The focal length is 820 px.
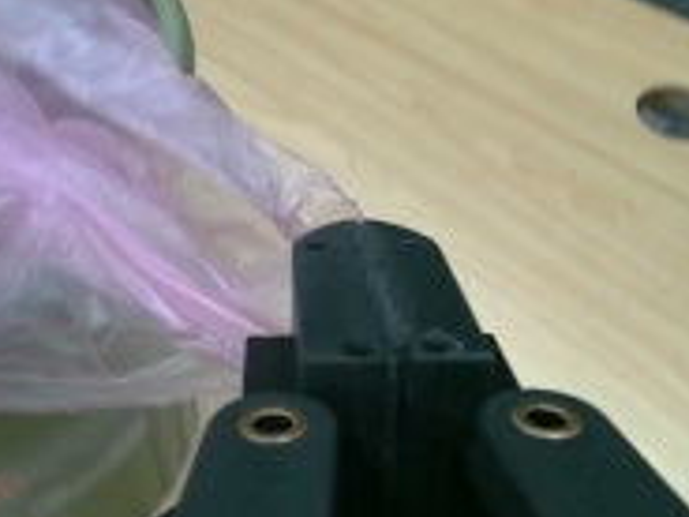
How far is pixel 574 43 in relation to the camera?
0.540 meters

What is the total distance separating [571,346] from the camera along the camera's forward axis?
39.6 cm

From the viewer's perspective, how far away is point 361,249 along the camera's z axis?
117 mm

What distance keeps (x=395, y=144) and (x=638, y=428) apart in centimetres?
20.7

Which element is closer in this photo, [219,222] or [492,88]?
[219,222]

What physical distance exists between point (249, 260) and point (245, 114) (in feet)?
1.193

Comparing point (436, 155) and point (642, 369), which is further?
point (436, 155)

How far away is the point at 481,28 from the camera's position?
55.1 cm

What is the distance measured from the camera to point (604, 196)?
454 mm

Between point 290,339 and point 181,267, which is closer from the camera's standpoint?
point 290,339

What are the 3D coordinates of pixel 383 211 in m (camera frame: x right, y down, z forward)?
(0.021, -0.026, 0.449)

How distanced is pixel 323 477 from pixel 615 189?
1.390 ft

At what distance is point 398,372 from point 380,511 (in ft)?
0.047

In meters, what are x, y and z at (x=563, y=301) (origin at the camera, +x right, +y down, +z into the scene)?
(0.108, 0.021, 0.412)

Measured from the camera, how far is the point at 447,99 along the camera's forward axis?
1.661 ft

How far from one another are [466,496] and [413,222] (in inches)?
14.36

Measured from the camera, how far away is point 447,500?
84 mm

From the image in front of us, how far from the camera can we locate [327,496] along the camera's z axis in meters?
0.064

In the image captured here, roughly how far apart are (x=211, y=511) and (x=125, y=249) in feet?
0.286

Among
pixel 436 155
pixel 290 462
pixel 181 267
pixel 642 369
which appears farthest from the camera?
pixel 436 155

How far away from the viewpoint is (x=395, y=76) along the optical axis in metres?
0.519

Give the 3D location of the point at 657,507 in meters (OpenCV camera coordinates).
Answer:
(0.023, 0.019, 0.063)

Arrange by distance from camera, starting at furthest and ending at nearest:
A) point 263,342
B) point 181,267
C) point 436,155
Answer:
point 436,155 > point 181,267 > point 263,342
